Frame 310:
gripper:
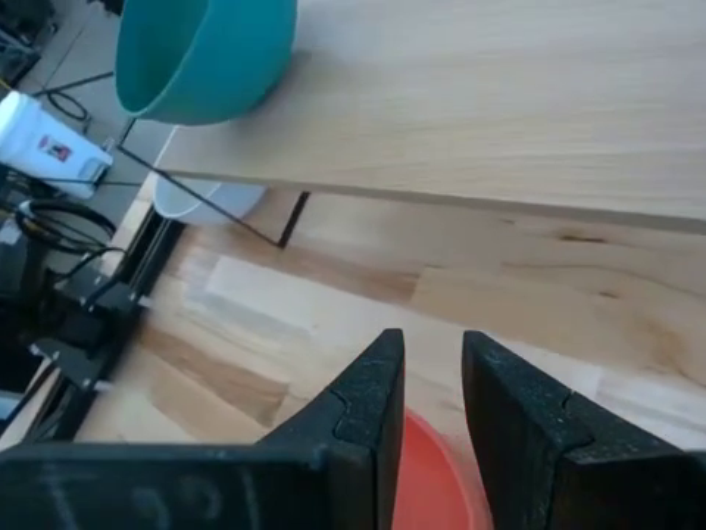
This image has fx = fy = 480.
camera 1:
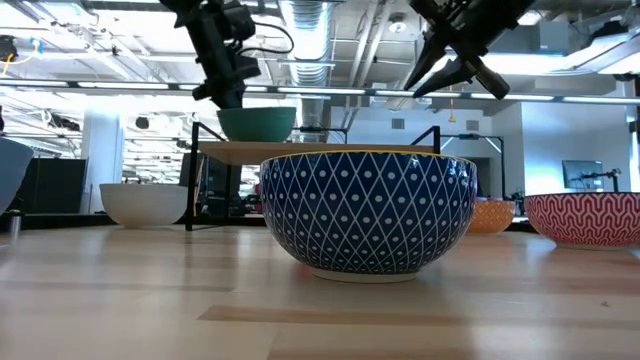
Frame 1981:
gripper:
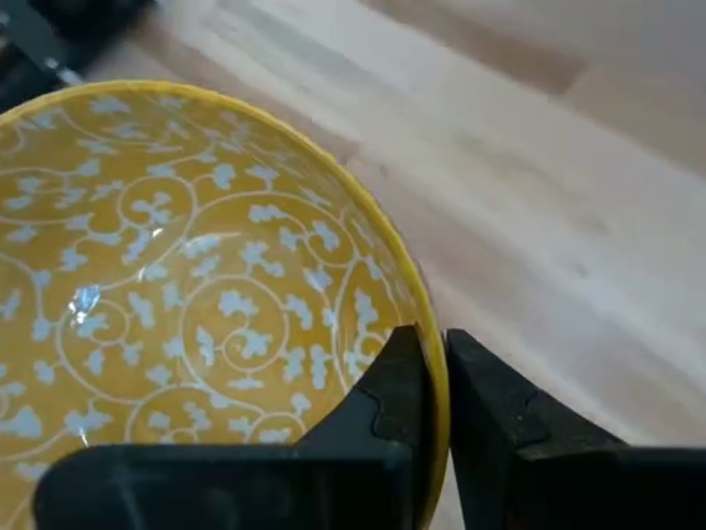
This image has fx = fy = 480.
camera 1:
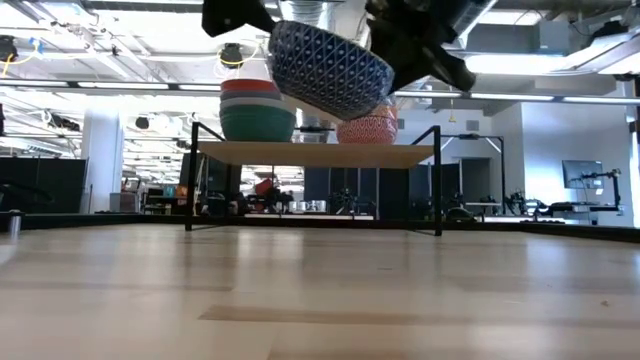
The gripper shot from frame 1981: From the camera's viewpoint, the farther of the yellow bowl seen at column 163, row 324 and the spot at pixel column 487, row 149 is the spot at pixel column 487, row 149.
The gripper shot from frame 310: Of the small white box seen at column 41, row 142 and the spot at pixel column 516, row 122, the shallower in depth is the spot at pixel column 516, row 122.
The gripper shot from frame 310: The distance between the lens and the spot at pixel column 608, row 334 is twenty-eight centimetres.
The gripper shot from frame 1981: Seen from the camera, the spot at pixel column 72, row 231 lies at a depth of thirteen centimetres.
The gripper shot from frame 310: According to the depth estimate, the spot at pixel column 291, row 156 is twenty-nine centimetres from the camera.
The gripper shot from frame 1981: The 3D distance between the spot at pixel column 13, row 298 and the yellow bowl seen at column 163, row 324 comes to four centimetres.
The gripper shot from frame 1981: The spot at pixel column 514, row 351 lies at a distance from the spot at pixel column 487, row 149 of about thirteen centimetres.
